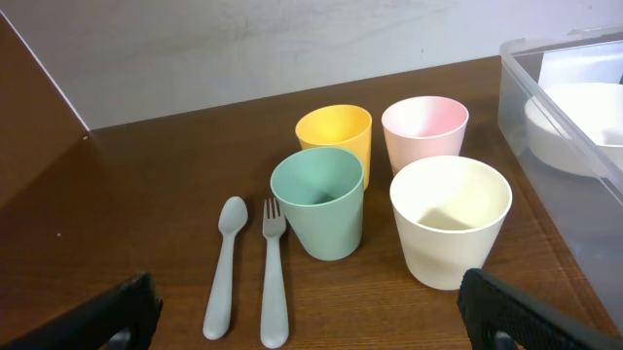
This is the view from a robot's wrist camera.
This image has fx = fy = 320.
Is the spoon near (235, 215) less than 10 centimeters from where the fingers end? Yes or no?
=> No
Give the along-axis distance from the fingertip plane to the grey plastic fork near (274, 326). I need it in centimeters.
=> 9.9 centimeters
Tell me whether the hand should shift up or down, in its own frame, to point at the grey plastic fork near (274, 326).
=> Down
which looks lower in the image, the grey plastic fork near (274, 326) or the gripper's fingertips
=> The grey plastic fork near (274, 326)
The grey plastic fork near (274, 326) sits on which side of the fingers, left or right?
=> Left
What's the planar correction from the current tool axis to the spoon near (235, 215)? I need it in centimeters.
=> Left by 8.7 centimeters, then down by 12.5 centimeters
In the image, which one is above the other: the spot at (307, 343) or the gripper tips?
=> The gripper tips
